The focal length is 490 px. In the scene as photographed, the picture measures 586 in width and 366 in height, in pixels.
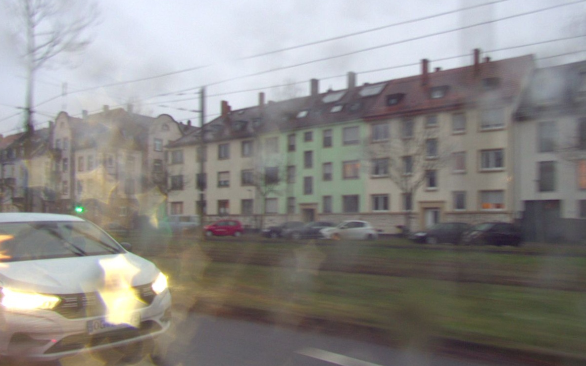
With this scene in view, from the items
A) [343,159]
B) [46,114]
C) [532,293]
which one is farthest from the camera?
[343,159]

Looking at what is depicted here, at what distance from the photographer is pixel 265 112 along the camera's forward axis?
5835 centimetres

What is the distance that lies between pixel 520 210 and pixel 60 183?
228ft

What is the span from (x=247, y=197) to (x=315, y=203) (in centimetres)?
942

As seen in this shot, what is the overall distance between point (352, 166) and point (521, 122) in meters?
15.5

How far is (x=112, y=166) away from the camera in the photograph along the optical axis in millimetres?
74224

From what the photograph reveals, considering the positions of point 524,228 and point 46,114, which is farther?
point 524,228

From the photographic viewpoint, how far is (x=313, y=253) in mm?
17459

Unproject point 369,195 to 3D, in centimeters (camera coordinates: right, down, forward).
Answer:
(698, 109, 4409)

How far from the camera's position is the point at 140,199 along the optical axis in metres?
77.3

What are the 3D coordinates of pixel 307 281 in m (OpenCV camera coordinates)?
(0.28, 1.79, 9.22)

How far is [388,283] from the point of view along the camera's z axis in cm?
874

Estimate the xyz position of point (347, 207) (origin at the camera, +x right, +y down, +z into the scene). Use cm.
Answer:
(544, 239, 4854)

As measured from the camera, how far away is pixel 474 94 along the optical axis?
20.8ft

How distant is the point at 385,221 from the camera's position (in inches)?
1689

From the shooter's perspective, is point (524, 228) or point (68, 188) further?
point (68, 188)

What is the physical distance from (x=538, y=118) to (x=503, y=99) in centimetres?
291

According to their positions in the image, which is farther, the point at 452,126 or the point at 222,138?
the point at 222,138

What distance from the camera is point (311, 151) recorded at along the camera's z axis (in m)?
48.9

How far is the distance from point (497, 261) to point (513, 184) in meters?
24.3

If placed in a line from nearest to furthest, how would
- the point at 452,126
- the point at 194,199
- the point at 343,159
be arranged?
the point at 452,126, the point at 343,159, the point at 194,199

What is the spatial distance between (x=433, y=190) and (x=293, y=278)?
3252 cm

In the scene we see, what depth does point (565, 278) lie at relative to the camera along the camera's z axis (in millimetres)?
9798
